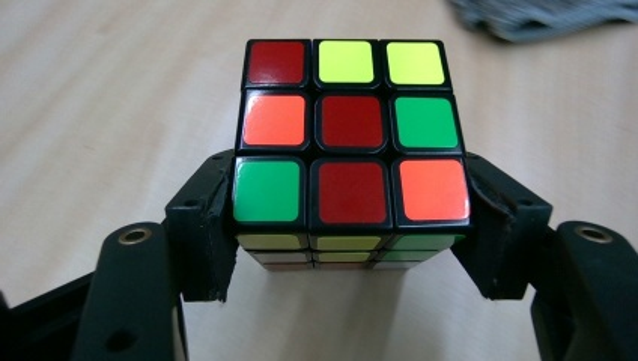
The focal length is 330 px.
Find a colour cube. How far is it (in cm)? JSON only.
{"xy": [351, 197], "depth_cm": 7.3}
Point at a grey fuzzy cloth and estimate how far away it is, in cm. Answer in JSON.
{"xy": [521, 20], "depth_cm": 16.8}
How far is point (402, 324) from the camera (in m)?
0.116
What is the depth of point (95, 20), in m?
0.180
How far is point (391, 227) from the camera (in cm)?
7.1
